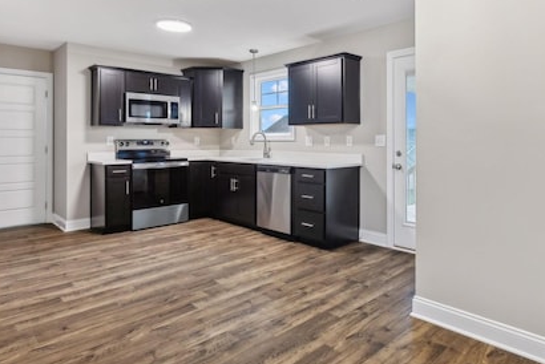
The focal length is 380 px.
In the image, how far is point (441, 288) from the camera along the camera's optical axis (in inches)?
93.3

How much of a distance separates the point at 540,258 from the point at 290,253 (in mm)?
2455

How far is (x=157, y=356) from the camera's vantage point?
222 centimetres

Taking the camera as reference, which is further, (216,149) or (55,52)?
(216,149)

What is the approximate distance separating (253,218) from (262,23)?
2.38 metres

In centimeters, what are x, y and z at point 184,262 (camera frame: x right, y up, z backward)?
(-80, -74, -380)

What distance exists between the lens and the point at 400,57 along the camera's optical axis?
3.81 meters

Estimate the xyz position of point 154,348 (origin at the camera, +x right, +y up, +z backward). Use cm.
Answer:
(-63, -91, -231)

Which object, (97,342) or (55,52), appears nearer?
(97,342)

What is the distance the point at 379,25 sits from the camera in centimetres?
394

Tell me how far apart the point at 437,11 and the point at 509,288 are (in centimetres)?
170

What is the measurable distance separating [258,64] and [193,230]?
261 centimetres

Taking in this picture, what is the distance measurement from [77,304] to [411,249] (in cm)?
297

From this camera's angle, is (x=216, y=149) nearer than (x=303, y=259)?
No

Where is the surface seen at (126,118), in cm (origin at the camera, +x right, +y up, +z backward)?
(-192, 87, -532)

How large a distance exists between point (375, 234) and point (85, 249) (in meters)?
3.12

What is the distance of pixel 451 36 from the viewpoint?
2.16 m

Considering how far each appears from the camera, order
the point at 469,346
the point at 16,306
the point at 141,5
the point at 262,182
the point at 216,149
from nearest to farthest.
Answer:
the point at 469,346 < the point at 16,306 < the point at 141,5 < the point at 262,182 < the point at 216,149

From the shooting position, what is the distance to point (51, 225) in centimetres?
564

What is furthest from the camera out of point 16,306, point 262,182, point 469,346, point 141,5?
point 262,182

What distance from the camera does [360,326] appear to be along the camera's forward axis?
243 cm

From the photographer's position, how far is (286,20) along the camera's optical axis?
3.83m

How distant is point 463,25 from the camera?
2.10 meters
